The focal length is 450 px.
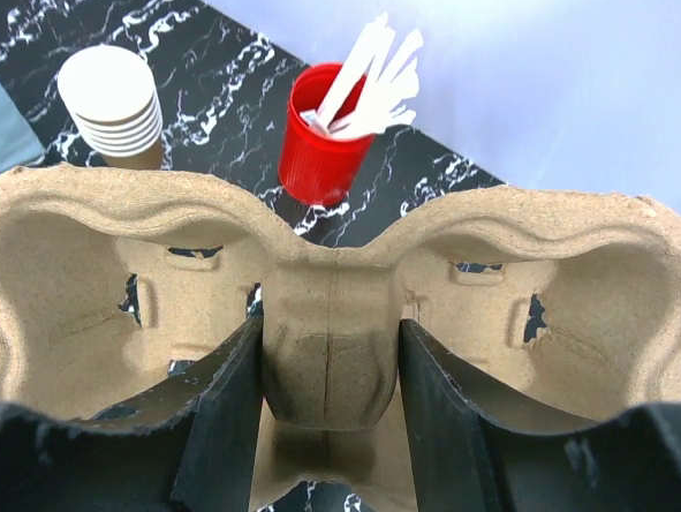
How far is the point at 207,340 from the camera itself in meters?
0.166

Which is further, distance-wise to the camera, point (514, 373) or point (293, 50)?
point (293, 50)

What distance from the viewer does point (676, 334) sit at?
12.3 cm

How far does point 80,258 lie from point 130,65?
0.394m

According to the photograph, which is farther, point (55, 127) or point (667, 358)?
point (55, 127)

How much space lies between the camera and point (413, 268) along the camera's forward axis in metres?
0.141

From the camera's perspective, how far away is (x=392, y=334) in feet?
0.407

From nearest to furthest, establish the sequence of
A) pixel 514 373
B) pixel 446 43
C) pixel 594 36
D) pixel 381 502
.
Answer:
pixel 381 502, pixel 514 373, pixel 594 36, pixel 446 43

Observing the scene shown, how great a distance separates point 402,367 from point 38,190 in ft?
0.358

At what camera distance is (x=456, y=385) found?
0.088 meters

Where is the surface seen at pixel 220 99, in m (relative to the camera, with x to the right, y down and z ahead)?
(-0.172, -0.224, 0.650)

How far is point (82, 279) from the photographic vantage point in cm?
14.8

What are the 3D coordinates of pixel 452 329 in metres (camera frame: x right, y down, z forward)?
(0.039, 0.025, 0.156)

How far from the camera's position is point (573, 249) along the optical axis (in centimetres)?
11.3

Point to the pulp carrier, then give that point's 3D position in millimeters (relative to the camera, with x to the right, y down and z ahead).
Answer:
[114,275], at (-81, 7, 160)

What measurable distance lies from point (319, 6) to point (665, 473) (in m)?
0.672

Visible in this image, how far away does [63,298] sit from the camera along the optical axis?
0.469ft

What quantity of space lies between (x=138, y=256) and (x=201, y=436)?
102 mm
